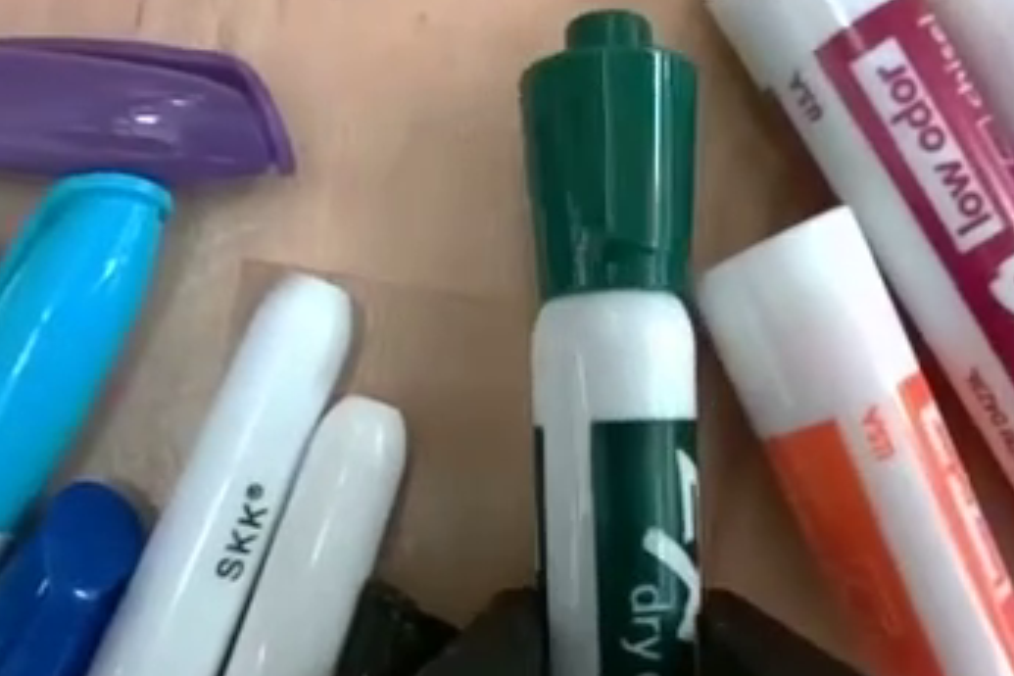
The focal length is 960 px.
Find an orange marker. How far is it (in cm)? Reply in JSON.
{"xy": [900, 515], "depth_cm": 9.5}
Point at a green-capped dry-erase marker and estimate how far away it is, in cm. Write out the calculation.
Location: (612, 486)
Opposite edges: (540, 512), (701, 510)
Size in the image = √((701 - 540)² + (512 - 510)²) = 161 px
Physical size ≈ 1.6 cm
Depth = focal length · physical size / size in the image = 960 · 1.6 / 161 = 9.5 cm
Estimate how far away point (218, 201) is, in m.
0.098
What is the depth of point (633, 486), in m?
0.091
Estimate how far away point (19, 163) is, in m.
0.089
